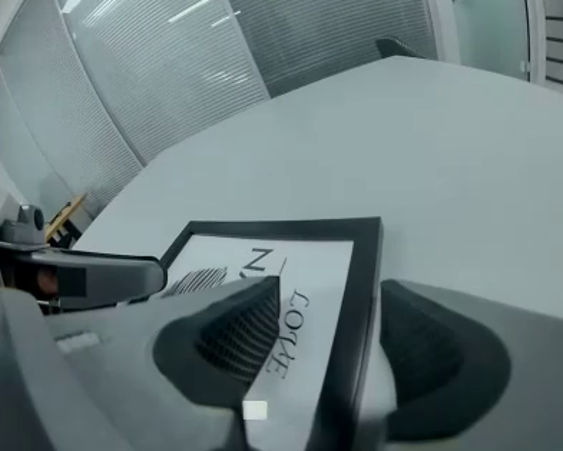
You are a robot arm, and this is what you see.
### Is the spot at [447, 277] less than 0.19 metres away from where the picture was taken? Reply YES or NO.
YES

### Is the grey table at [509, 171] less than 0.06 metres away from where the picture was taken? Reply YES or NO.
NO

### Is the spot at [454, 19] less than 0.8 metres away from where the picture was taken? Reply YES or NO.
NO

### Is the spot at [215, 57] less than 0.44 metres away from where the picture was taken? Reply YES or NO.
NO

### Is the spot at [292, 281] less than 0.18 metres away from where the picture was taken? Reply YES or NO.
YES

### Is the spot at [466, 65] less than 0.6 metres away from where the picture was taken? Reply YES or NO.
NO

